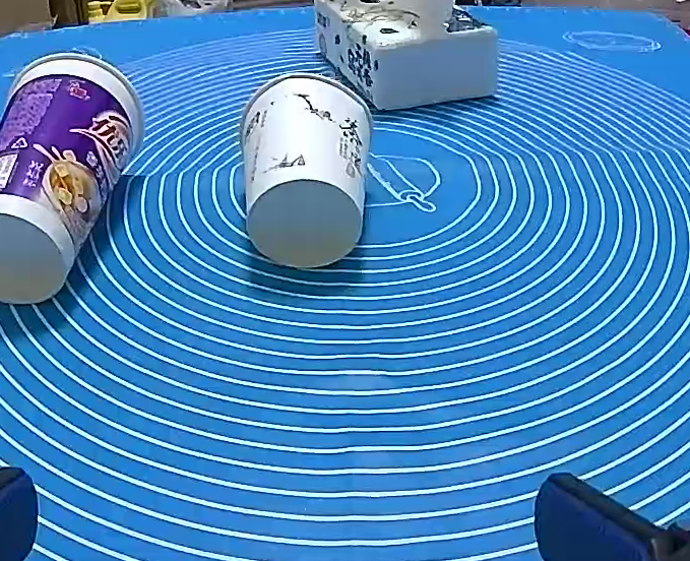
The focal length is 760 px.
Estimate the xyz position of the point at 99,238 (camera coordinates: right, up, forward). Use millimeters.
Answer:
(-124, 22, 371)

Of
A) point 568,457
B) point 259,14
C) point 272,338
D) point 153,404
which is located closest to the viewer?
point 568,457

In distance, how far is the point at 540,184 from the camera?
1.339ft

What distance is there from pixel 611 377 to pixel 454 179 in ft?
0.54

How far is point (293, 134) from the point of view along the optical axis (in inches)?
13.10

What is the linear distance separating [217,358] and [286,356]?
0.03m

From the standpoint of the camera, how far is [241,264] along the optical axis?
34.9cm

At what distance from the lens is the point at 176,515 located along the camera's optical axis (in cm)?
23.5

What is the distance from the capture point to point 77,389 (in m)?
0.28

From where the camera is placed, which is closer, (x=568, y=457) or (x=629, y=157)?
(x=568, y=457)

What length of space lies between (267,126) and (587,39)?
39.0 centimetres

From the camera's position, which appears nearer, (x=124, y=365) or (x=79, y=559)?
(x=79, y=559)

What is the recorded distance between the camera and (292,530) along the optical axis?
0.23 metres

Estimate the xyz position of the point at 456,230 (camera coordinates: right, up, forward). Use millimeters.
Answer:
(55, 25, 369)

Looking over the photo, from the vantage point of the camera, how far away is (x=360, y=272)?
34.3 cm

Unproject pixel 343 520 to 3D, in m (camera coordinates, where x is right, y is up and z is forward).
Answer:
(0.000, -0.077, 0.234)

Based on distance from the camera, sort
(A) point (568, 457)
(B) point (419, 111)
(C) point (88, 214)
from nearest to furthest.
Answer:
(A) point (568, 457) < (C) point (88, 214) < (B) point (419, 111)

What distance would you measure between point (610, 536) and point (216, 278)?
10.14 inches

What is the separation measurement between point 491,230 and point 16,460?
24.1 centimetres

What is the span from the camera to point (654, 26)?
2.155 feet

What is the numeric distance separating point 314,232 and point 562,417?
13.2 centimetres

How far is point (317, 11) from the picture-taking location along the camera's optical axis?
1.780ft

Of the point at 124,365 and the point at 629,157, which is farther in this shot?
the point at 629,157
